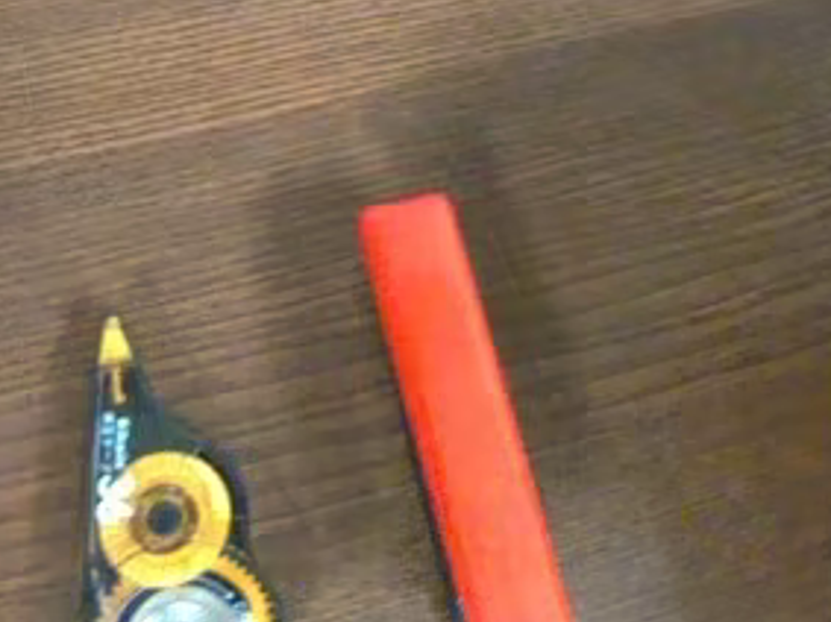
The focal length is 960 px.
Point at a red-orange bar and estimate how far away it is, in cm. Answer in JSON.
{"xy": [480, 482], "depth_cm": 19.9}
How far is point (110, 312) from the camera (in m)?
0.242
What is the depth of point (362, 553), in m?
0.229
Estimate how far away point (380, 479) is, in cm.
23.5
